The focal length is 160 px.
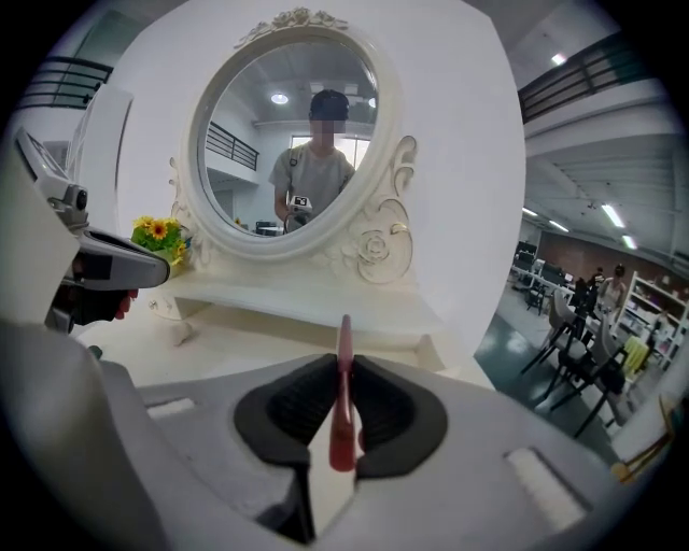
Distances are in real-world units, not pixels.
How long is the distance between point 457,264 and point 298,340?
39.0 cm

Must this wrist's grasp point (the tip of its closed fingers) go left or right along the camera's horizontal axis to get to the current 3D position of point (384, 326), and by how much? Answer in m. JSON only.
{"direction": "right", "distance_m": 0.066}

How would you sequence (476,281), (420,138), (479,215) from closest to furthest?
(420,138), (479,215), (476,281)

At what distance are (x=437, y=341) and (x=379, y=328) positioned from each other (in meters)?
0.104

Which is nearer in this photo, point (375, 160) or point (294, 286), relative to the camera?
point (375, 160)

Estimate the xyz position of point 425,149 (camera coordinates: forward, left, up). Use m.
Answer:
(0.253, -0.158, 0.252)

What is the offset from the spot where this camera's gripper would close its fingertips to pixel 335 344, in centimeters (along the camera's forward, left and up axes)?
(20.0, 1.4, -8.3)

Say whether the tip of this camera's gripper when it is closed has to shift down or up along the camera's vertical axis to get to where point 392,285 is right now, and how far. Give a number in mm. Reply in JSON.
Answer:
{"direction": "up", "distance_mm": 32}

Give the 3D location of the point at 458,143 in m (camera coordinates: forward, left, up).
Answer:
(0.248, -0.240, 0.285)

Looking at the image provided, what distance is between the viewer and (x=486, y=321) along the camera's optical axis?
411 mm

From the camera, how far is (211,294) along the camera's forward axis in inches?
10.25

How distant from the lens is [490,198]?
0.947ft

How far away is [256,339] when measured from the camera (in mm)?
293

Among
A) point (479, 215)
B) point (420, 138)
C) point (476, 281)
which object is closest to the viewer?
point (420, 138)

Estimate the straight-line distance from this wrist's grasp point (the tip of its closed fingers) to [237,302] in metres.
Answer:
0.239

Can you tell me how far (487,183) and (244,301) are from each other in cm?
57.1

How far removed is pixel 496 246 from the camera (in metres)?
0.329

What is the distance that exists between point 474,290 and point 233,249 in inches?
23.92

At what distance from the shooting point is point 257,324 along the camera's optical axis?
0.337 metres

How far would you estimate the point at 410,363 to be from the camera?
0.834ft

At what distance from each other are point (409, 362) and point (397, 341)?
43mm

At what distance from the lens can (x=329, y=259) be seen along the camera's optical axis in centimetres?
33.8

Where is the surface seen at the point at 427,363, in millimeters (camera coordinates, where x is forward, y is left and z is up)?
(226, -131, -139)

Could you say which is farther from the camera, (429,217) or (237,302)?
(429,217)

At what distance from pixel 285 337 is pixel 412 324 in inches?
9.65

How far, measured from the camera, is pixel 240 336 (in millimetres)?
292

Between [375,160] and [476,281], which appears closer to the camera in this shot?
[375,160]
